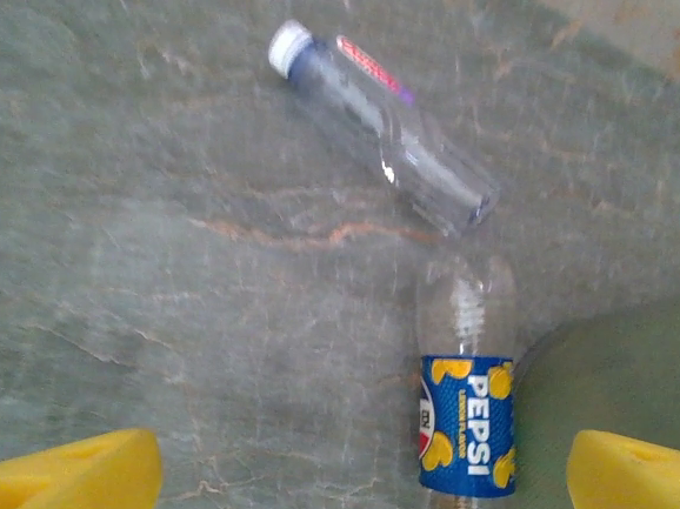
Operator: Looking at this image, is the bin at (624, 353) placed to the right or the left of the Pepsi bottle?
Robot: Right
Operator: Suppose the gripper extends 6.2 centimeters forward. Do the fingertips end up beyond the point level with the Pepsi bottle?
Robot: Nope
